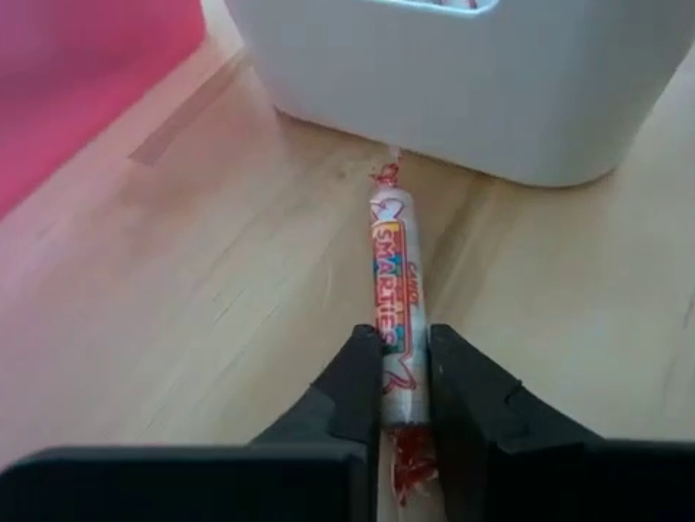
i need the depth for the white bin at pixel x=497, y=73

Roughly 10.5cm from the viewpoint.

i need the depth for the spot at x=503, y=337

Roughly 11.2cm from the viewpoint.

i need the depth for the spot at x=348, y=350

Roughly 9.1cm from the viewpoint.

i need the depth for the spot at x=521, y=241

Roughly 12.6cm from the viewpoint.

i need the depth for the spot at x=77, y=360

Roughly 12.5cm from the viewpoint.

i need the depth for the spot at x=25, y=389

Roughly 12.3cm from the viewpoint.

